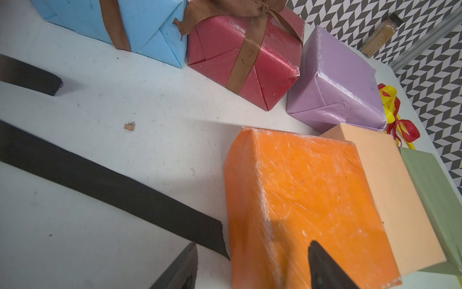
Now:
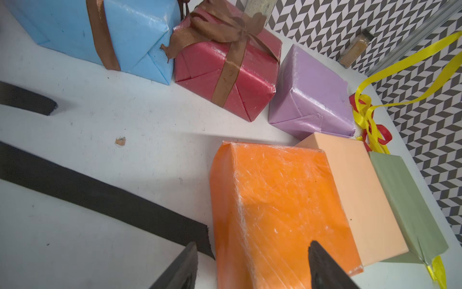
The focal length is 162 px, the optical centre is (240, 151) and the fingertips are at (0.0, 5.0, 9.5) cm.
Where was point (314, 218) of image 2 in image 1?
[346, 220]
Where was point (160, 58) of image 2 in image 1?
[172, 36]
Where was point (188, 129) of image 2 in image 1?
[201, 116]
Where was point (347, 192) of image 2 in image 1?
[378, 191]
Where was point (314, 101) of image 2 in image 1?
[341, 88]
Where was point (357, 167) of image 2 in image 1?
[387, 164]
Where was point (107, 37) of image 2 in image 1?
[116, 9]
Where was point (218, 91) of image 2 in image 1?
[234, 74]
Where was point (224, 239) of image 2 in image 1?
[242, 239]
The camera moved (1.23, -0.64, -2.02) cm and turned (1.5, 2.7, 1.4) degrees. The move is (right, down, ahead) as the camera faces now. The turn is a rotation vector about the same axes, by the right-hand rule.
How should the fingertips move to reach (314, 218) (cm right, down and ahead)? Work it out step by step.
Same point in image 1: (346, 220)
Lens distortion: small
With the camera's turn undone = (346, 220) rotated by (-1.5, -2.7, -1.4) degrees = (338, 220)
Parallax in x = 338 - 314 = 24 px
Pixels from centre = 338 - 240 = 98 px
Depth = (focal length * move right - pixels from centre * move ahead) / parallax = (162 * 1.23 - 98 * (-2.02)) / 24 = (199.26 - (-197.96)) / 24 = 397.22 / 24 = 16.6 cm
Right of the camera ~ 7.5 cm
Down from the camera ~ 6.4 cm
Offset = (right, down, depth) - fingertips = (7.5, 6.4, 16.6) - (0.0, 5.0, 9.5) = (7.5, 1.4, 7.1) cm
Between the fingers? no
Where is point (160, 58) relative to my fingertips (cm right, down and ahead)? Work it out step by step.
Same point in image 1: (172, 36)
Lens distortion: small
With the camera's turn undone = (172, 36) rotated by (-1.5, -2.7, -1.4) degrees = (161, 42)
Parallax in y = 42 - 58 = -16 px
Pixels from centre = 42 - 151 = -109 px
Depth = (focal length * move down - pixels from centre * move ahead) / parallax = (162 * (-0.64) - (-109) * (-2.02)) / (-16) = (-103.68 - 220.18) / (-16) = -323.86 / (-16) = 20.2 cm
Right of the camera ~ -10.1 cm
Down from the camera ~ -10.8 cm
Offset = (right, down, depth) - fingertips = (-10.1, -10.8, 20.2) - (0.0, 5.0, 9.5) = (-10.1, -15.8, 10.7) cm
Between the fingers? no
